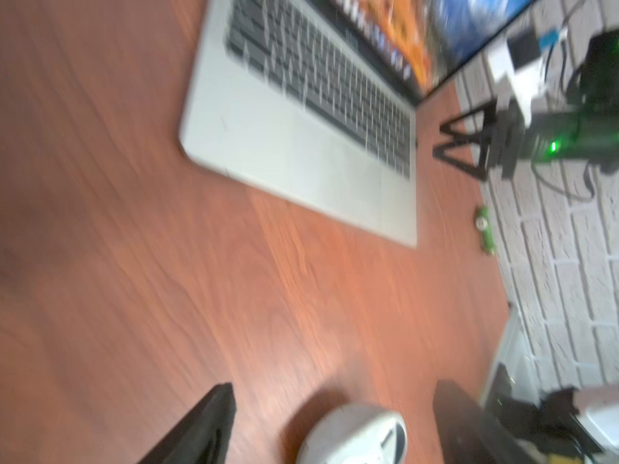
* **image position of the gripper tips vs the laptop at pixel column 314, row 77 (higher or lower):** Lower.
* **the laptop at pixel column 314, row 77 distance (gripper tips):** 27.8 centimeters.
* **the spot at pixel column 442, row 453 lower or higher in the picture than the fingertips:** Lower.
